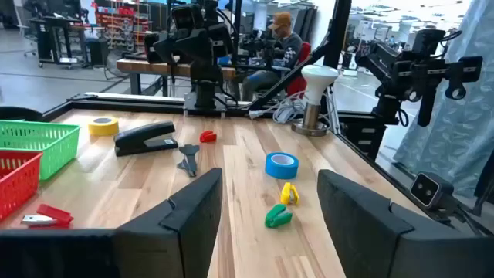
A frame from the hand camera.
As the camera sees it, are both 'the gripper isn't left of the stapler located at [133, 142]' and 'the stapler isn't right of the gripper' true?
Yes
Does the right half of the photo contain more or less of the stapler than the left half?
Less
Would a sideways shift to the camera's left take the gripper away from or toward the blue tape roll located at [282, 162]?
Away from
